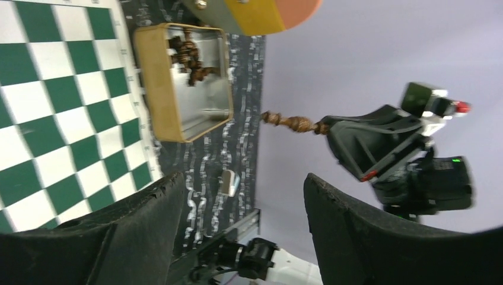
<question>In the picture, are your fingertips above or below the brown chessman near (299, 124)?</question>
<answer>below</answer>
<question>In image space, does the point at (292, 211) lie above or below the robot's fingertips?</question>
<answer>below</answer>
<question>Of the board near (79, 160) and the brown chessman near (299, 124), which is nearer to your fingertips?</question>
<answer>brown chessman</answer>
